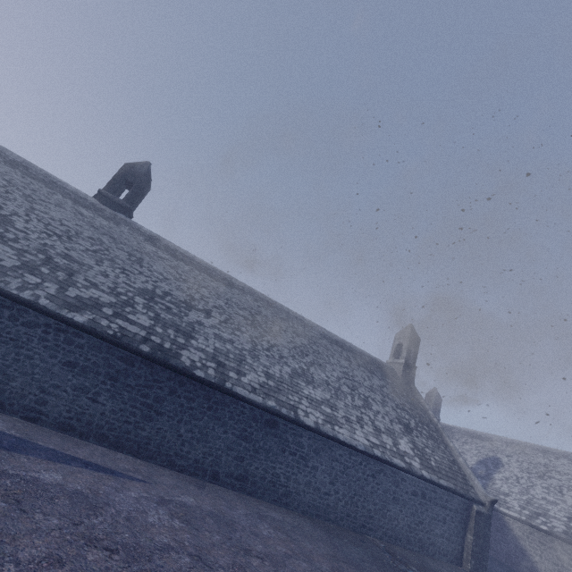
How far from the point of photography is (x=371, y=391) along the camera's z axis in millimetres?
16719

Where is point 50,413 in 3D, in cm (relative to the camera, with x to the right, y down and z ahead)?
(-684, 370, 831)

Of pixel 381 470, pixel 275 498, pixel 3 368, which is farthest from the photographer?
pixel 381 470

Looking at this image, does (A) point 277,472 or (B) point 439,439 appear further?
(B) point 439,439

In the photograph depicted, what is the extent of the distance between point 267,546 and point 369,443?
711 centimetres

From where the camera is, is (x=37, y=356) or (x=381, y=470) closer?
(x=37, y=356)

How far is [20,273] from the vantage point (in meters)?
9.15

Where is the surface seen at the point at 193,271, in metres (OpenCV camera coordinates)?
(-5.30, -0.84, 16.38)

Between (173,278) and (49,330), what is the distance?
6172 mm

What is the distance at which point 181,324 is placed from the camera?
38.3 ft

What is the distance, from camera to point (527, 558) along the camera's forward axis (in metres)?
18.3

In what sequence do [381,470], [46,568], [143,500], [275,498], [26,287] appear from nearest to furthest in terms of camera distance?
[46,568]
[143,500]
[26,287]
[275,498]
[381,470]

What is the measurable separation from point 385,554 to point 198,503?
746cm

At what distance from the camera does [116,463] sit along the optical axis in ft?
26.0

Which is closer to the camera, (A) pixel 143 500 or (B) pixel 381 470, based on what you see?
(A) pixel 143 500

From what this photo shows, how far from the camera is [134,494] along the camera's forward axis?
6.63 m

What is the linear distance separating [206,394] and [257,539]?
4.46m

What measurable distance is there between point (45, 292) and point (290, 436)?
32.3ft

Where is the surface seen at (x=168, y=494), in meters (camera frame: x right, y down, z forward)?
(-3.04, 5.40, 7.40)

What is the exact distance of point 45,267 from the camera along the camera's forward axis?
9.98 m

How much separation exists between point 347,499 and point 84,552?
401 inches

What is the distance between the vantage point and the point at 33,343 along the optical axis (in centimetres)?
849

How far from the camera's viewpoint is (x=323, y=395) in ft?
44.5
